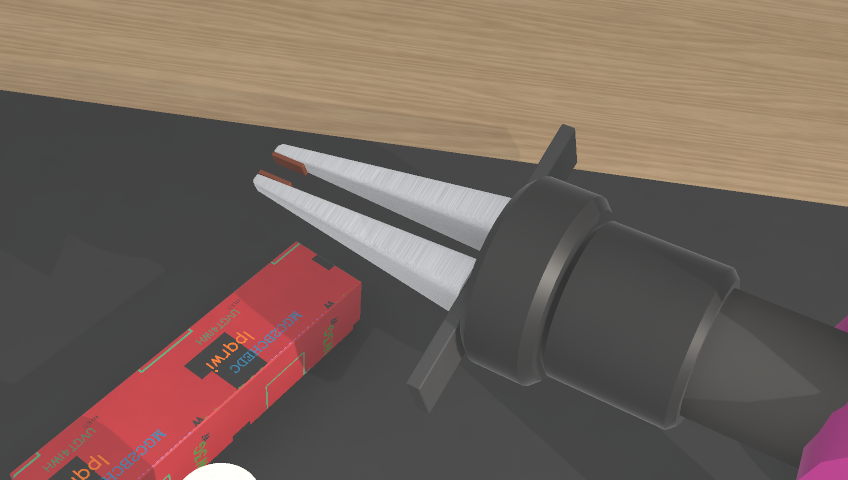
dist point 311,416 to point 417,31, in meters? Leave out the unit.
1.641
How far back from the lens is point 43,28, in meters? Leave out the unit.
2.042
what is distance between point 296,282 and point 622,145
Answer in meters. Leave out the unit.
1.420
How far is point 622,145 from me, looking through this camera, in meters? Leave out the unit.
1.919
Check: point 417,31 nearer than 1 meter to camera? Answer yes or no.
no
